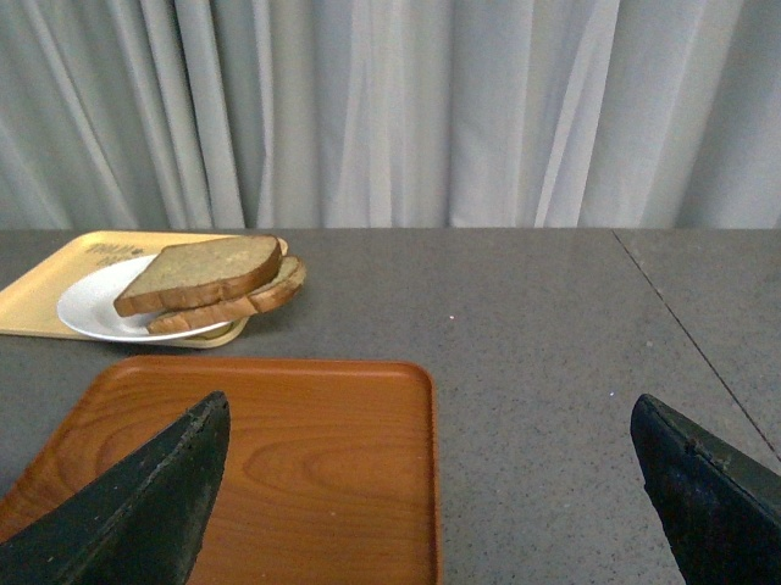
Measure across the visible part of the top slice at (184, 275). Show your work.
Physical span: about 14.7 cm
Opposite edges: (129, 284), (280, 262)
Span in pixels = sqrt((280 - 129)^2 + (284 - 262)^2) = 153 px
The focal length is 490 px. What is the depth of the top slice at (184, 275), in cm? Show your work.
Distance = focal length * physical span / span in pixels = 490 * 14.7 / 153 = 47.1 cm
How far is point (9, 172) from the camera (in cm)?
67.7
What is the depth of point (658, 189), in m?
0.660
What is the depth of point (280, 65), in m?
0.590
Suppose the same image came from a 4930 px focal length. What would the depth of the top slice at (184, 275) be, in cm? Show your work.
Distance = focal length * physical span / span in pixels = 4930 * 14.7 / 153 = 473.7 cm
